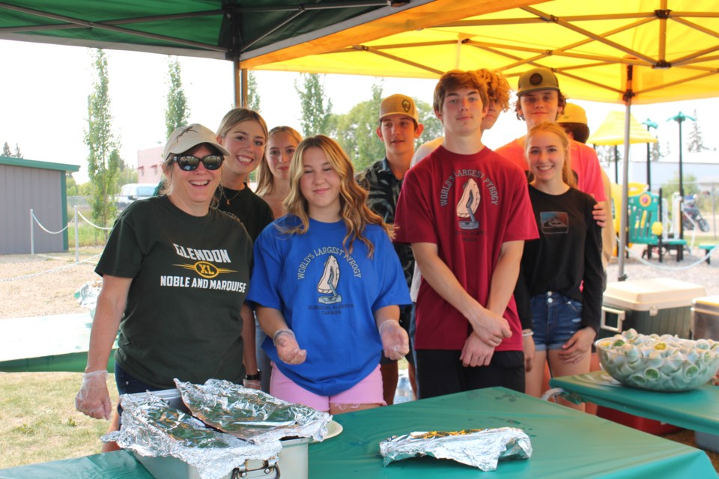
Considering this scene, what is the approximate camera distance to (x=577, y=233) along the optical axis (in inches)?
99.3

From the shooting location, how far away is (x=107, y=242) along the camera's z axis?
5.65ft

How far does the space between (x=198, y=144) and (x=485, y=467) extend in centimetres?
118

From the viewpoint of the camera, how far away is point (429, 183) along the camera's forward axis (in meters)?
2.29

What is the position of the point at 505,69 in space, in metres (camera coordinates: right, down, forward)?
(1.18, -1.38, 4.93)

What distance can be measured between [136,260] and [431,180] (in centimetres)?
111

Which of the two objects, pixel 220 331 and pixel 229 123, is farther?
pixel 229 123

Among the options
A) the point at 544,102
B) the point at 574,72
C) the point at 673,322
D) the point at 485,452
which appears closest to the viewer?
the point at 485,452

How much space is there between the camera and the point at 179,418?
1183 millimetres

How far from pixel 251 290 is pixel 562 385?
3.62ft

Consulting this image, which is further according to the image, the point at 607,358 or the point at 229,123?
the point at 229,123

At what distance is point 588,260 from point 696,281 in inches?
360

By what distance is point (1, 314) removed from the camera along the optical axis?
7.81 metres

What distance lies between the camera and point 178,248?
5.61 feet

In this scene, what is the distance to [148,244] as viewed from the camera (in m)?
1.68

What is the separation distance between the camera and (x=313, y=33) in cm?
313

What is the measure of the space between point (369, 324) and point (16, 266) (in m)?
8.96

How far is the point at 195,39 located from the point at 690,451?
3.17 m

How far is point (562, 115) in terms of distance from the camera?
3596 mm

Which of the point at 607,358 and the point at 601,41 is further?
the point at 601,41

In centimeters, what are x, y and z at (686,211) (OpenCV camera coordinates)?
(1018, -87, 1900)

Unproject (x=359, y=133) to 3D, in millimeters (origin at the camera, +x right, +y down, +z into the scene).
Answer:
(10, -2772, 15953)

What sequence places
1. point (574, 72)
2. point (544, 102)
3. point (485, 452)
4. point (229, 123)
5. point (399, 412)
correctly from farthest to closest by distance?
point (574, 72) → point (544, 102) → point (229, 123) → point (399, 412) → point (485, 452)
